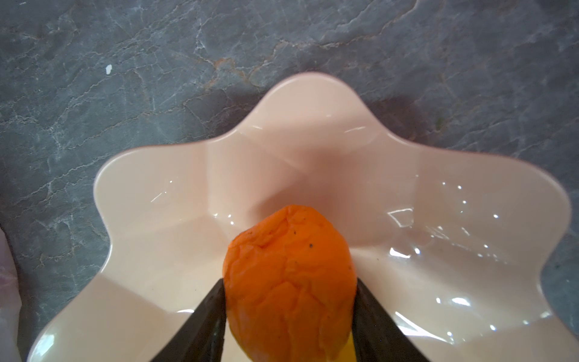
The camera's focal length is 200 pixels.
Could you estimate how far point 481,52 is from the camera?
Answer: ~5.5 inches
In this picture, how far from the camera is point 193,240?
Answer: ~5.1 inches
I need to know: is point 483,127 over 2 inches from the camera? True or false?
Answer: True
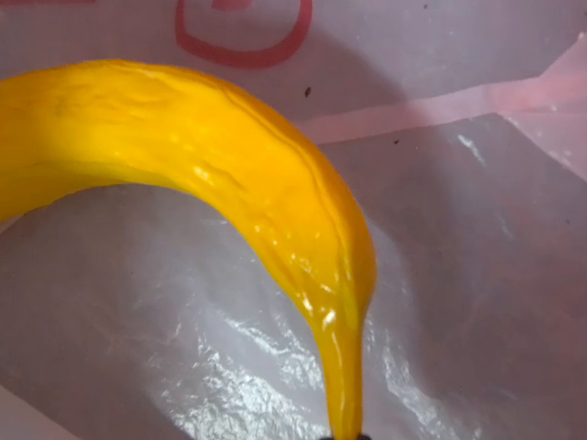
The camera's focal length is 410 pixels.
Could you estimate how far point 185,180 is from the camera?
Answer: ~4.1 inches
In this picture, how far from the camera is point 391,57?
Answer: ~5.6 inches
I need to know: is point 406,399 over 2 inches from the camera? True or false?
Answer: True
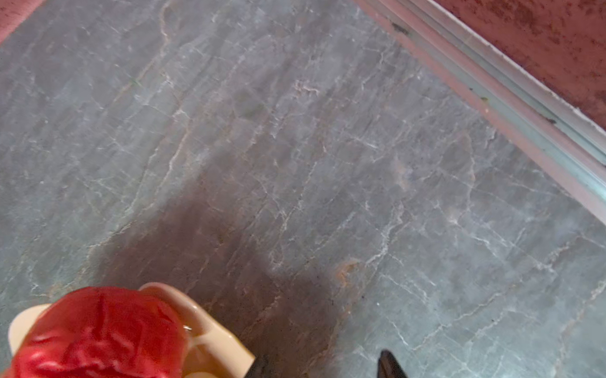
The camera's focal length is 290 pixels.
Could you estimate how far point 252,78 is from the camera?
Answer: ~10.3 inches
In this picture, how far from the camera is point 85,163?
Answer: ~11.5 inches
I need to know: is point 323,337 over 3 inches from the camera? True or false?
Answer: True
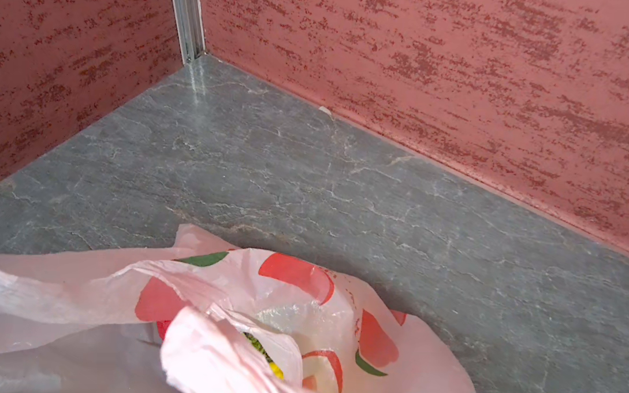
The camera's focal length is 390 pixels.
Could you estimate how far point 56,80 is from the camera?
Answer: ~23.4 inches
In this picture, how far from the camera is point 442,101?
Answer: ~23.4 inches
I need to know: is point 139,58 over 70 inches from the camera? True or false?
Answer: False
